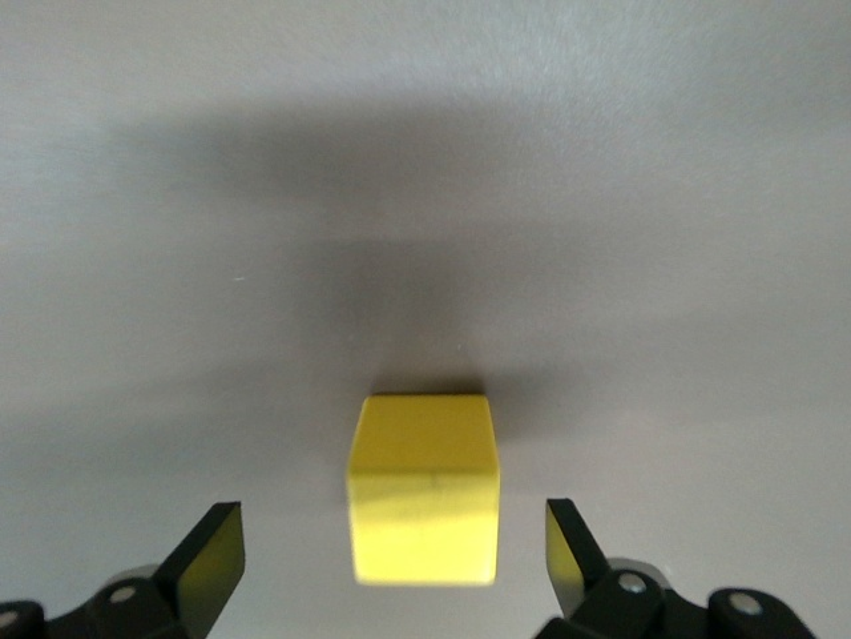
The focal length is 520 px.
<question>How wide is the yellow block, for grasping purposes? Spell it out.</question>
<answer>five centimetres</answer>
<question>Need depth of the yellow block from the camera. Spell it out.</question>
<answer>seventeen centimetres</answer>
